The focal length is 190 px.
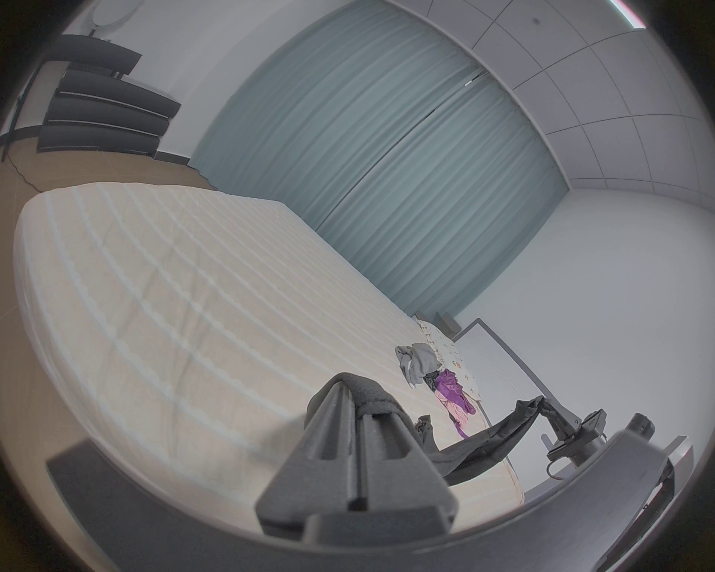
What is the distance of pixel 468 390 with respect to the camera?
3.588ft

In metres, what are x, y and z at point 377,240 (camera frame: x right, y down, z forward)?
(0.189, -0.418, 1.726)

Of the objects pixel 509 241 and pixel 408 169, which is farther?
pixel 509 241

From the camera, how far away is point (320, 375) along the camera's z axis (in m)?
0.406

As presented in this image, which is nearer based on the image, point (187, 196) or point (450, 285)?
point (187, 196)

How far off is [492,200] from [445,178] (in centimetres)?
54.8

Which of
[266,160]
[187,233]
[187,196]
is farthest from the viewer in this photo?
[266,160]

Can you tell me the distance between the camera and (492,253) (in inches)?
68.65

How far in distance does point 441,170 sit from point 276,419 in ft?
6.454

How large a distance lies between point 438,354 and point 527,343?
720mm

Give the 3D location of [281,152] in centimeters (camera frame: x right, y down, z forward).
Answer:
(-68.0, -120.4, 146.0)

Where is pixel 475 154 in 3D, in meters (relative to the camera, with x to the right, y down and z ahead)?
(1.109, -1.230, 1.415)

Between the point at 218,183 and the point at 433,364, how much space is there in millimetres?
2344

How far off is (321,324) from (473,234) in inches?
70.17

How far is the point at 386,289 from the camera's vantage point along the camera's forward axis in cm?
189.0

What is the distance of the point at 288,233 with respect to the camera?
3.105 feet

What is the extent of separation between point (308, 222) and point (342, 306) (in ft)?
3.874

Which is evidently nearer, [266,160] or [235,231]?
[235,231]

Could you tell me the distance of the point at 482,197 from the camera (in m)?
1.551

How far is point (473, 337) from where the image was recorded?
5.119 ft

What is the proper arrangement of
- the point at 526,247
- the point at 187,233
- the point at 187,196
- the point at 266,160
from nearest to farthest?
1. the point at 187,233
2. the point at 187,196
3. the point at 266,160
4. the point at 526,247

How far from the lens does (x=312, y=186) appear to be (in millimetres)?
1568

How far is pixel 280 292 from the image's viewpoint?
527 mm
